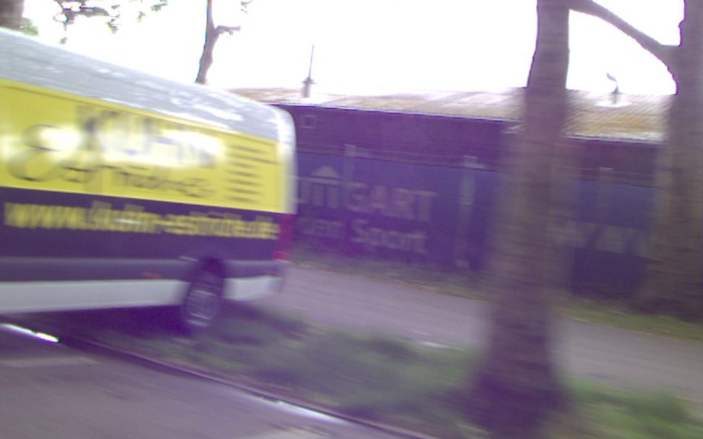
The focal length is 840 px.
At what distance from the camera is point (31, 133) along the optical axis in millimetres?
7023

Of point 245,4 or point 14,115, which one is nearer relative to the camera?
point 14,115

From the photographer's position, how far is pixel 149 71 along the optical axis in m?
8.38

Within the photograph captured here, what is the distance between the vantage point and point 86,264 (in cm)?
761

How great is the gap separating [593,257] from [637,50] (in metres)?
3.47

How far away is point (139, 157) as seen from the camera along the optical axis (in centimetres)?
807

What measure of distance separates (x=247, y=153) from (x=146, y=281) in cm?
206

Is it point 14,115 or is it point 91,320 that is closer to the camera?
point 14,115

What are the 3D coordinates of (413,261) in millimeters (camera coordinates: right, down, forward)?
(1198, 783, 16425)

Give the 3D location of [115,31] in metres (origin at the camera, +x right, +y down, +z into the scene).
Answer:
(-5.87, -4.50, 20.85)

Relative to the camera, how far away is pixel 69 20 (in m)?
20.6

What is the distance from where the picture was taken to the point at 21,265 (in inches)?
275

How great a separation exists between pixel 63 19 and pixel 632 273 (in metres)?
14.5

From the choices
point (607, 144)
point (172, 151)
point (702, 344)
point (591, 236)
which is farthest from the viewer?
point (607, 144)

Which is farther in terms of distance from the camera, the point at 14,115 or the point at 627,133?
the point at 627,133

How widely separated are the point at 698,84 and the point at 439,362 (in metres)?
7.11

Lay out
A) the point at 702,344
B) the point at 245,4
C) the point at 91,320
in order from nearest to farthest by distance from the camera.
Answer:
1. the point at 91,320
2. the point at 702,344
3. the point at 245,4

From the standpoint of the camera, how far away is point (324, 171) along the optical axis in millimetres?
17531

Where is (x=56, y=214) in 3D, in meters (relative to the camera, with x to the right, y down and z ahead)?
(-2.53, -0.04, 7.25)

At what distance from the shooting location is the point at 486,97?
2385cm

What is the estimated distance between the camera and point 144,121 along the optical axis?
8.14m

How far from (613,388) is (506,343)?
168cm

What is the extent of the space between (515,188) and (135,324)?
183 inches
